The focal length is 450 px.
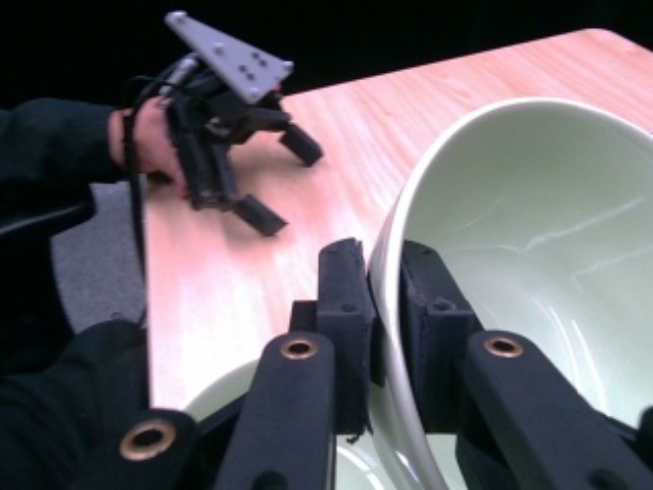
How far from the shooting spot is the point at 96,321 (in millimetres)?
1124

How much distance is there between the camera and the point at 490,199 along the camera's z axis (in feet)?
0.545

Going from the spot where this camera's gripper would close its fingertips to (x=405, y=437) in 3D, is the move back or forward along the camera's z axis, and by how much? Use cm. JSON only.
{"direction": "back", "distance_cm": 3.5}

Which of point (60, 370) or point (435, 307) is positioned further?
point (60, 370)

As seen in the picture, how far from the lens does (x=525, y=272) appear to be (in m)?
0.176

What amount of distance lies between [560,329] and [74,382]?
35.1 cm

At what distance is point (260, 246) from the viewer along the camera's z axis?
361mm

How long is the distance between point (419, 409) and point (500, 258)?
0.373 ft

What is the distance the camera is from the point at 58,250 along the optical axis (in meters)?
1.306

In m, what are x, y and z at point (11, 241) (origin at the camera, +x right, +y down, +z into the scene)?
(-0.270, -0.003, 0.387)

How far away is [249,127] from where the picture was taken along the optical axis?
1.258ft

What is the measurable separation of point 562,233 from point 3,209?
43.1 centimetres

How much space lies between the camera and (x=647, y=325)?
0.158 m

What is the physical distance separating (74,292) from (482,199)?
49.83 inches

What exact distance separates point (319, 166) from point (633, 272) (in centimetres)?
30.3

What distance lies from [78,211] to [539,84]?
1.633 ft

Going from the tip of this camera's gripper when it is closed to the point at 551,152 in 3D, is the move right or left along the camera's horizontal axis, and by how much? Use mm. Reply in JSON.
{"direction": "right", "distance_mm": 69}

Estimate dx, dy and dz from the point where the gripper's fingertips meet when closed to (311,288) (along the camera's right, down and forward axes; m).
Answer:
(-0.023, 0.026, 0.214)

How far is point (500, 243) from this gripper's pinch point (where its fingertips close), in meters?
0.085

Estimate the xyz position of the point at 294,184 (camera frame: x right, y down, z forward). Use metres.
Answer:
(-0.028, -0.055, 0.410)

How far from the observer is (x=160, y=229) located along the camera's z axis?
0.384 m

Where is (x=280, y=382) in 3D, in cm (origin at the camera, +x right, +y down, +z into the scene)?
(-0.6, 1.9, 6.1)

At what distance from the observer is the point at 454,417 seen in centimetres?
7.7

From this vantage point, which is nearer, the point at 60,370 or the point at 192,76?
the point at 192,76

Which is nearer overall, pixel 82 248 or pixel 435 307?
pixel 435 307

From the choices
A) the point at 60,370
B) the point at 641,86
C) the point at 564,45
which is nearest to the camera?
the point at 60,370

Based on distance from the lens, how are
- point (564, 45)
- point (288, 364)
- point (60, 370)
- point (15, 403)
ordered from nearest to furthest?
point (288, 364) → point (15, 403) → point (60, 370) → point (564, 45)
